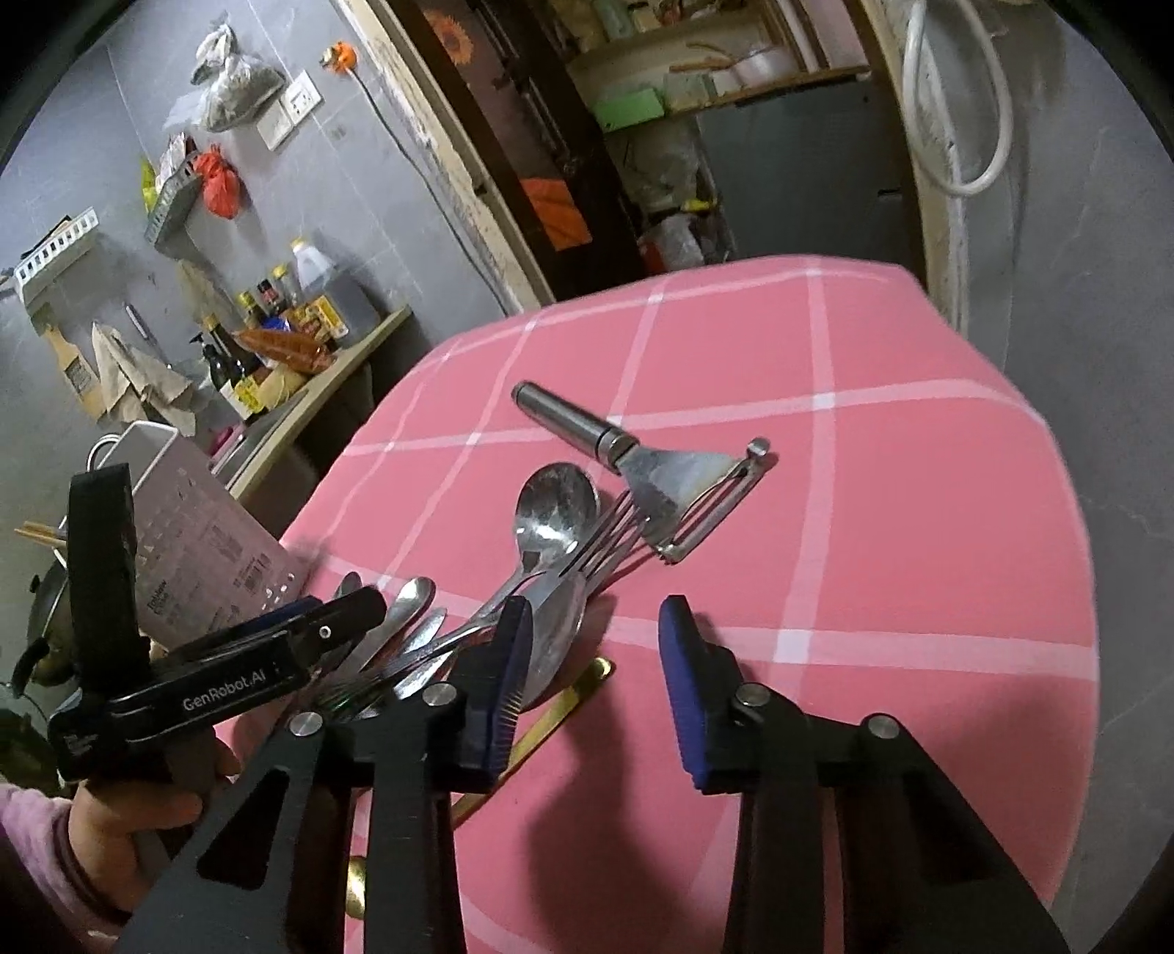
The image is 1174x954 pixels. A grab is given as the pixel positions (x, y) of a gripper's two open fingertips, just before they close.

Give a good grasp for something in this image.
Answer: [[535, 446], [608, 409]]

